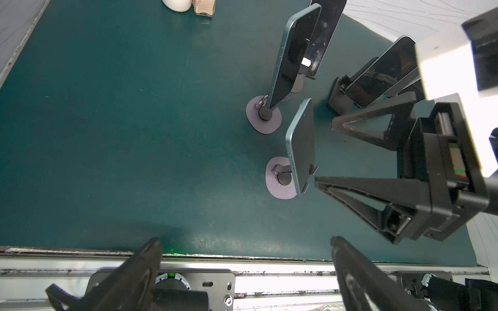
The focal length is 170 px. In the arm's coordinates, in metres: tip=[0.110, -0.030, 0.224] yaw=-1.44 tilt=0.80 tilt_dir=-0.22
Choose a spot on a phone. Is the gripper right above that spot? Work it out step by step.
Phone: pixel (302, 145)
Going straight down, the gripper lands at: (199, 217)
Offset right in the image: about 0.114 m
Offset up in the image: about 0.090 m
Image right, in the arm's axes = (cos(yaw), sin(yaw)) = (cos(-1.44), sin(-1.44)) = (0.130, -0.991)
Image up, in the arm's axes = (-sin(yaw), cos(yaw)) = (0.991, 0.130)
Move = offset right * image right + offset up * image up = 0.114 * (0.130, -0.991) + 0.090 * (0.991, 0.130) = (0.104, -0.101) m
Goal = tip + move = (0.110, -0.030) + (0.104, -0.101) = (0.214, -0.131) m
Length of the move = sqrt(0.104^2 + (-0.101)^2) = 0.145 m
Lined up (within 0.02 m)? 0.145 >= 0.02, so no
